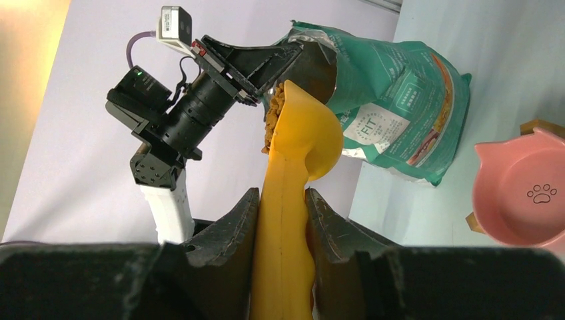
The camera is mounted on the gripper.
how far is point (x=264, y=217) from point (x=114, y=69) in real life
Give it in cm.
89.1 centimetres

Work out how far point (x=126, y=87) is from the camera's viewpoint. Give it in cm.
33.5 centimetres

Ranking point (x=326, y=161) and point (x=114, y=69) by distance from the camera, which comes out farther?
point (x=114, y=69)

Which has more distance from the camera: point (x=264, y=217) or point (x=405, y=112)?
point (x=405, y=112)

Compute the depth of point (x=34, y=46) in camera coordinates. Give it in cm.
92.0 centimetres

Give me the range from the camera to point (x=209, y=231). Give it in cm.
8.9 centimetres

